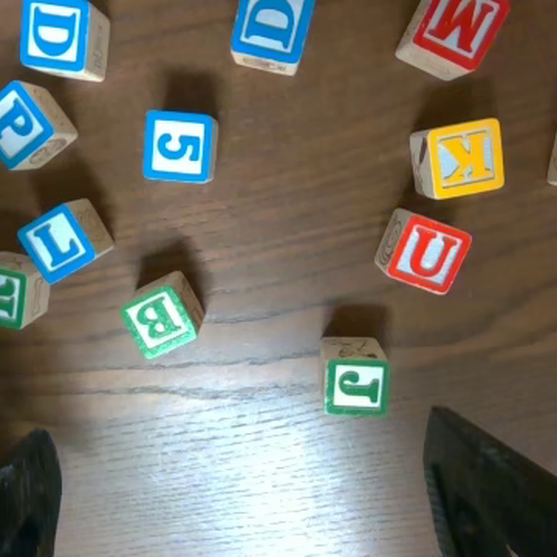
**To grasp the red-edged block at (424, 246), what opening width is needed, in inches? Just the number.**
1.5

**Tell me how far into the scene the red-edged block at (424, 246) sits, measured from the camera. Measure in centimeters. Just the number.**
22.7

